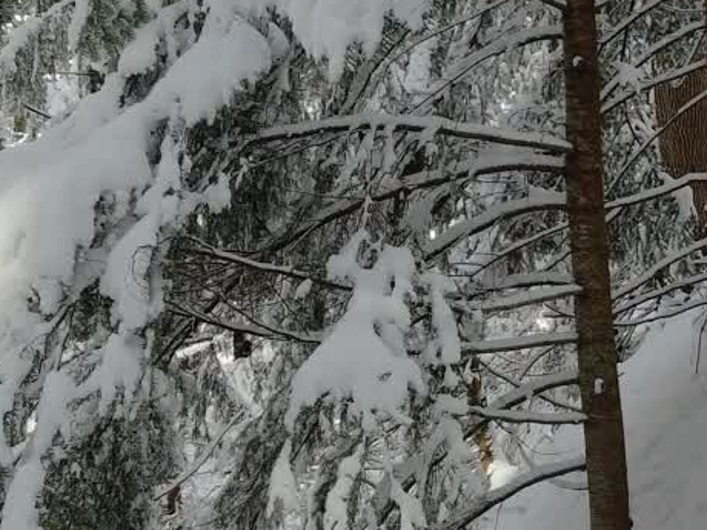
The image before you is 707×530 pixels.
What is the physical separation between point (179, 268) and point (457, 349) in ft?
3.83

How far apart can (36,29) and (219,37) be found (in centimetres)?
225

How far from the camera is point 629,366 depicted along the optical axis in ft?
28.6

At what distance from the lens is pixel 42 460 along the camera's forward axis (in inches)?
128

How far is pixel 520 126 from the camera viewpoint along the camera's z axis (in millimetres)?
5918

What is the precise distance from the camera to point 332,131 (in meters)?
4.02

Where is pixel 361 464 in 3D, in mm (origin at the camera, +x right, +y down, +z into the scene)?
(52, 774, 3810)

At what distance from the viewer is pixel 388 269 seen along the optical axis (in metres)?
3.81

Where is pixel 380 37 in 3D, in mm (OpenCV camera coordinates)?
(86, -699, 2815)

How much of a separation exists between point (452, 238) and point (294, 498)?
1.34 metres

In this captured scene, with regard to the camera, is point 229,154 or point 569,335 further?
point 569,335

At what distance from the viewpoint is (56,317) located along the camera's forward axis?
3.41 m

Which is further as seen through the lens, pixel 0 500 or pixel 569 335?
pixel 569 335

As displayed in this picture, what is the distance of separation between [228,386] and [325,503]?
2.31 m

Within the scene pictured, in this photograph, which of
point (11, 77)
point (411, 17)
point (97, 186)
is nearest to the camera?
point (411, 17)

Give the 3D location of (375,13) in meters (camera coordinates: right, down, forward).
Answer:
(0.07, -0.76, 2.77)

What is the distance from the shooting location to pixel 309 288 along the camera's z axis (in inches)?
183

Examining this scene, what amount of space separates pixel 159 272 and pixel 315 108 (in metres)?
1.92

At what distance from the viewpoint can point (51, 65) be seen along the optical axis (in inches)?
210

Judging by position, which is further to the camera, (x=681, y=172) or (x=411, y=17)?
(x=681, y=172)

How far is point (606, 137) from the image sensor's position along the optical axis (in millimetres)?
6157

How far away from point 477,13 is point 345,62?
1668 mm

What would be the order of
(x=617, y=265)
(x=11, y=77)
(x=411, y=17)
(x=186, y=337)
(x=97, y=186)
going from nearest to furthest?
(x=411, y=17)
(x=97, y=186)
(x=186, y=337)
(x=11, y=77)
(x=617, y=265)
